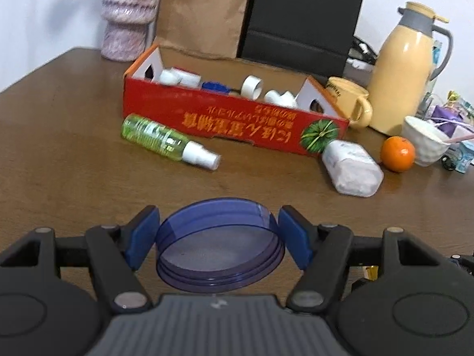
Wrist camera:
Question: First claim: the translucent blue lid @ (218, 243) is nearer the camera than the green spray bottle @ (170, 141). Second claim: the green spray bottle @ (170, 141) is nearer the camera than the translucent blue lid @ (218, 243). Which is true, the second claim or the first claim?
Answer: the first claim

Question: Moving straight from the camera at a steady speed, which of the green spray bottle @ (170, 141) or the translucent blue lid @ (218, 243) would be reached later?
Answer: the green spray bottle

